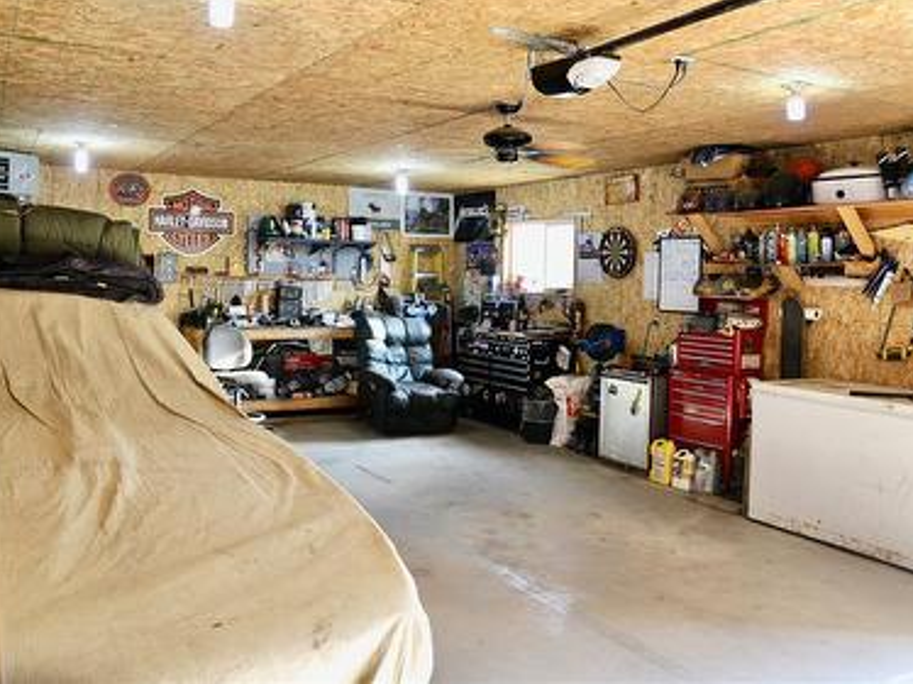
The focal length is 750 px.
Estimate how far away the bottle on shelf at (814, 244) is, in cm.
471.1
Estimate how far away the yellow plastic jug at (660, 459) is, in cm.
523.0
